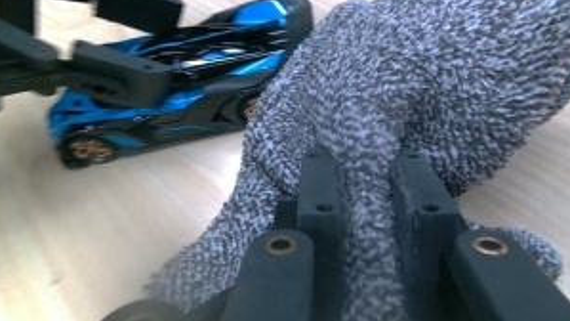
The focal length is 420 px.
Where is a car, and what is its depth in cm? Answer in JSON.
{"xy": [227, 54], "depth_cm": 19.4}
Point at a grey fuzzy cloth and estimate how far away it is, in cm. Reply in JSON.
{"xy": [435, 69], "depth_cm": 9.9}
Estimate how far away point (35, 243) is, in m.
0.194
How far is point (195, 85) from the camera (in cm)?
19.2
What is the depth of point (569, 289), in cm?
13.5
